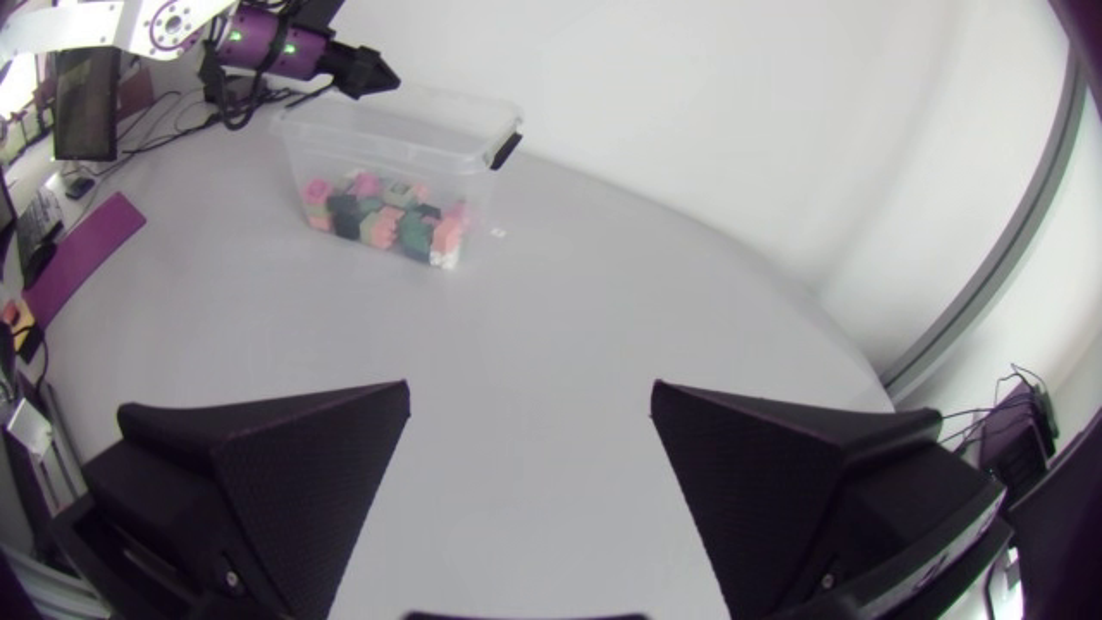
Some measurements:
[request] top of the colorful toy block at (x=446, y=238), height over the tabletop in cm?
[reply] 8.0 cm
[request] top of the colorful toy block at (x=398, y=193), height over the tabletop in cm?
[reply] 11.9 cm
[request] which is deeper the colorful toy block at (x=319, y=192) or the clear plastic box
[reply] the colorful toy block
